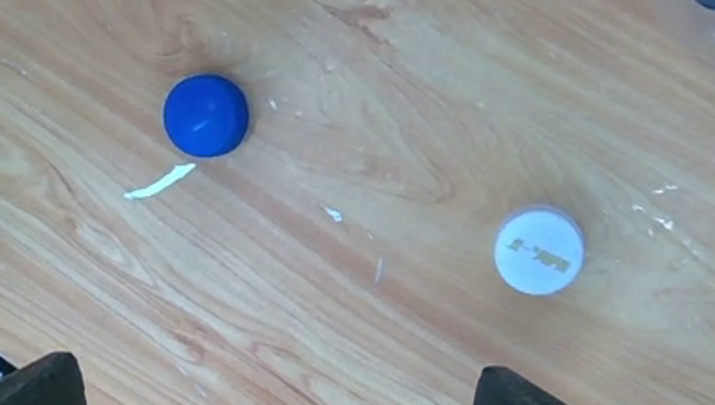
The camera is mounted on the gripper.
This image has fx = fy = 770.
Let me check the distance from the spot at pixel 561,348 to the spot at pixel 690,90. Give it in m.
That's roughly 0.096 m.
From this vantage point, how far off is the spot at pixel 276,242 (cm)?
Looks like 29.6 cm.
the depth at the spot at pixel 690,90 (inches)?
10.2 in or so.
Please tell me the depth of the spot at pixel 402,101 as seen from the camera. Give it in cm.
It's 28.0 cm away.
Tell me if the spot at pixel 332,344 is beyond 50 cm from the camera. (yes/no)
no
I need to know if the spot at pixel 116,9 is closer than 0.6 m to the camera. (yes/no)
yes
